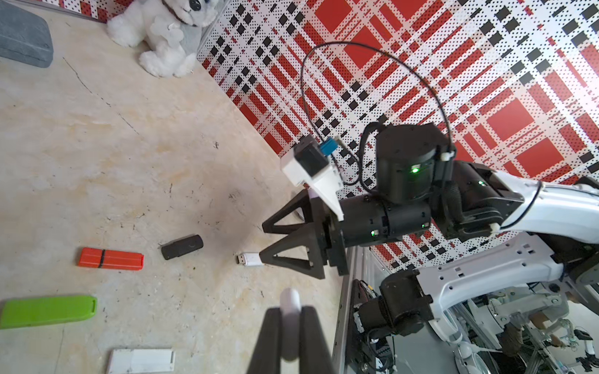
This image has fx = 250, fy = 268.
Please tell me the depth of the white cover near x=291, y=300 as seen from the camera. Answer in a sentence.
It's roughly 10.1 centimetres from the lens.
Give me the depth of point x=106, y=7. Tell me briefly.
About 48.5 centimetres.
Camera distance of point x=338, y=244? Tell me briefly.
Roughly 27.5 centimetres.
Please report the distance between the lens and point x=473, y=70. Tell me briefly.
59.6 centimetres.
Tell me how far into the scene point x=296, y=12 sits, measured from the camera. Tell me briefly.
Roughly 64.6 centimetres.
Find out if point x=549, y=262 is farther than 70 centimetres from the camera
no
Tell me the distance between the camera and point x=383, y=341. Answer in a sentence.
The camera is 51.7 centimetres from point x=383, y=341.
